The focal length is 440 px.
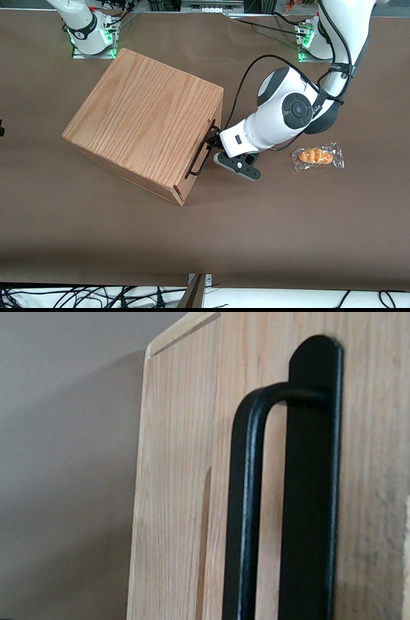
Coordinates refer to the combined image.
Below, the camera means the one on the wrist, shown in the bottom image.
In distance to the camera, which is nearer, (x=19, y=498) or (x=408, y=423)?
(x=408, y=423)

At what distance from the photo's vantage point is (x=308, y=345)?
17.4cm

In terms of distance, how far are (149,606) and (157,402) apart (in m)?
0.164

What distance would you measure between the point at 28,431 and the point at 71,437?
0.035 metres

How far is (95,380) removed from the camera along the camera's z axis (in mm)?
376

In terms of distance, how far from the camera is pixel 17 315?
34.7cm

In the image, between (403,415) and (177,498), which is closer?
(403,415)

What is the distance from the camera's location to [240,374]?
22.3 centimetres

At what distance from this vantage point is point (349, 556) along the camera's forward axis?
15.2 cm

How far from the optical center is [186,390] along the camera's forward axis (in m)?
0.300

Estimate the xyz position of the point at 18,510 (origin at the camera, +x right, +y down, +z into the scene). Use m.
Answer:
(-0.155, 0.037, 0.350)

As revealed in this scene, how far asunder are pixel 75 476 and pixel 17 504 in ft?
0.175

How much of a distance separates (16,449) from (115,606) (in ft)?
0.541

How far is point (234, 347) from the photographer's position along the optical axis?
0.230 meters

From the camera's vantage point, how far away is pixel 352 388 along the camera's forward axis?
15.7 centimetres

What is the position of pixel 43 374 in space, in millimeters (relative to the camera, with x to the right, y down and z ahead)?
(-136, -78, 357)

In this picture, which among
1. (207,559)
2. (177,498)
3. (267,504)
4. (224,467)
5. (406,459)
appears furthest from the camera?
(177,498)
